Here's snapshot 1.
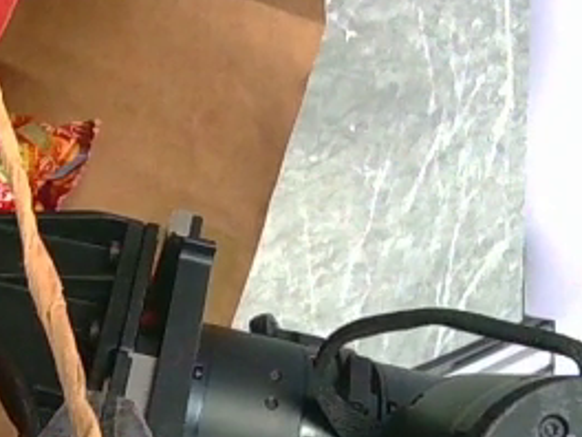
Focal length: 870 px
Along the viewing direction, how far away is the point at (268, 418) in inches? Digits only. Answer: 9.6
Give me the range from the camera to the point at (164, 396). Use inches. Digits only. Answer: 9.1
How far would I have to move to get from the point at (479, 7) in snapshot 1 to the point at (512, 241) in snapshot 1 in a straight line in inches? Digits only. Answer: 8.8
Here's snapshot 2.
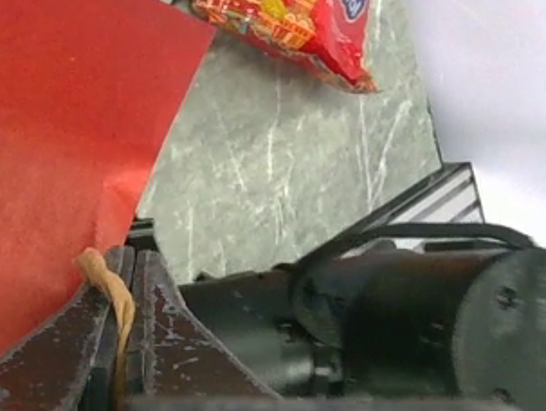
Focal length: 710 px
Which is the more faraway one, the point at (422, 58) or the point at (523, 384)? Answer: point at (422, 58)
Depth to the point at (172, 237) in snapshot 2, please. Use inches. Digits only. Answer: 20.8
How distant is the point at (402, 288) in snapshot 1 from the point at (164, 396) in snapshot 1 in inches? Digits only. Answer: 20.8
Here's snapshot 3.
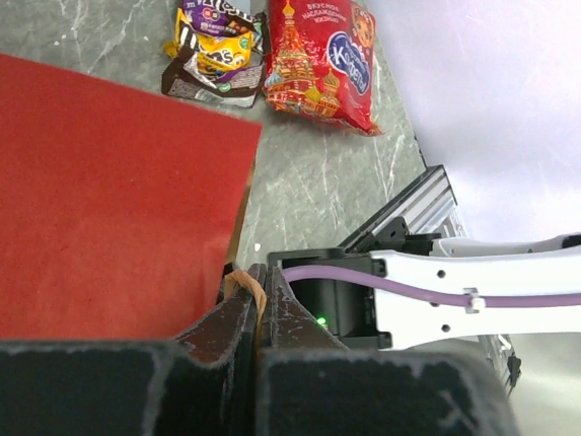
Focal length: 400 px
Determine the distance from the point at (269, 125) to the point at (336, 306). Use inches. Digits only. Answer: 13.5
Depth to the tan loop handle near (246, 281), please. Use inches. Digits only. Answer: 4.7
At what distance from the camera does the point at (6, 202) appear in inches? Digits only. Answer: 6.7
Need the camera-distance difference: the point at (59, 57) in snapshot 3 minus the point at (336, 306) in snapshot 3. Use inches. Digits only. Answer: 5.0
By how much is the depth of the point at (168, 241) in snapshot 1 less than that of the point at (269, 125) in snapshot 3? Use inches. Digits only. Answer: 11.0
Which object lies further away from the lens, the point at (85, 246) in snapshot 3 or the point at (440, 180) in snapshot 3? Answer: point at (440, 180) in snapshot 3
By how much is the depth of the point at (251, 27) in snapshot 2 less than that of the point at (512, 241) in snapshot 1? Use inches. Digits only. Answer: 13.4
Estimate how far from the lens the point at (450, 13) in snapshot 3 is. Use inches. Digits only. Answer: 26.5
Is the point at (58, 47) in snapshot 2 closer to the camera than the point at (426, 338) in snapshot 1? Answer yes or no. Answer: Yes
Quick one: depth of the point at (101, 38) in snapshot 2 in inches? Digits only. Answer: 6.9
